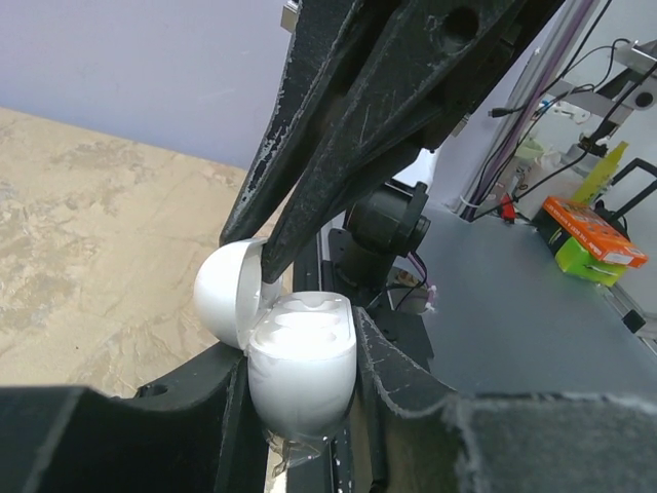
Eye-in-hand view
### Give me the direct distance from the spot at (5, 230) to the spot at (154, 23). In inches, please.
14.3 inches

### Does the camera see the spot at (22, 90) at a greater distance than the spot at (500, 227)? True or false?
false

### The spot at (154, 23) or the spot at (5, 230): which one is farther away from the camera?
the spot at (154, 23)

